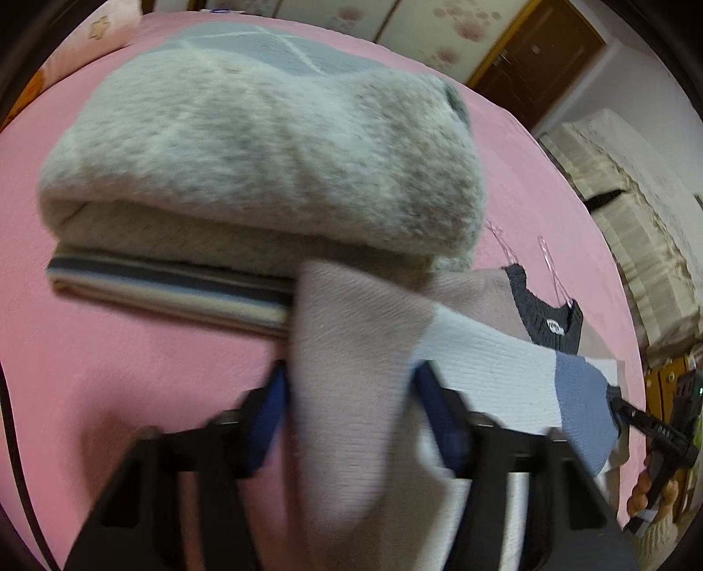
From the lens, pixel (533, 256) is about 0.227 m away.
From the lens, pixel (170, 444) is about 0.058 m away.
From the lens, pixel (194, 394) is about 0.089 m away.
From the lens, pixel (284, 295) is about 0.114 m away.
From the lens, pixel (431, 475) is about 0.085 m away.
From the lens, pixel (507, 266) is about 0.180 m away.
